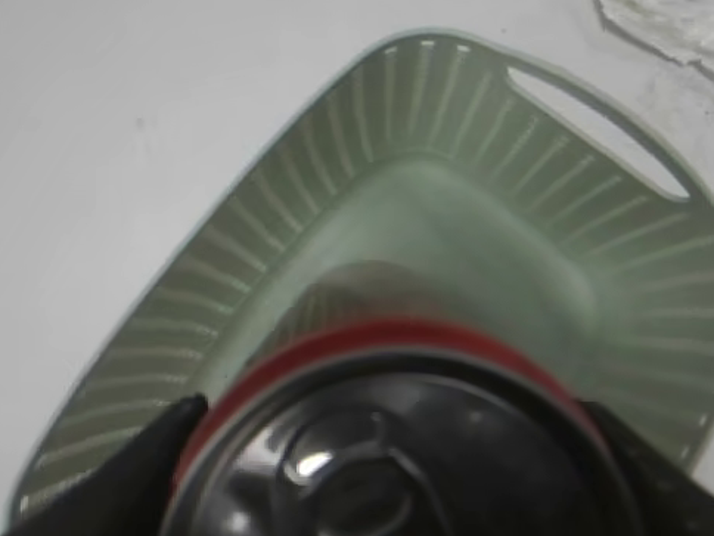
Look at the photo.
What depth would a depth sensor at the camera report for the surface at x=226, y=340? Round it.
About 30 centimeters.

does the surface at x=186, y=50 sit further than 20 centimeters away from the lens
yes

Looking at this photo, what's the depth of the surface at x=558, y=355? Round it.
Estimated at 31 centimeters.

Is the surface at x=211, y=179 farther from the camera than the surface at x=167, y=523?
yes

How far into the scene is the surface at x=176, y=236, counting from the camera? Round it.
Looks like 33 centimeters.

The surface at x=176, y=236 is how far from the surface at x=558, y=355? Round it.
It comes to 18 centimeters.

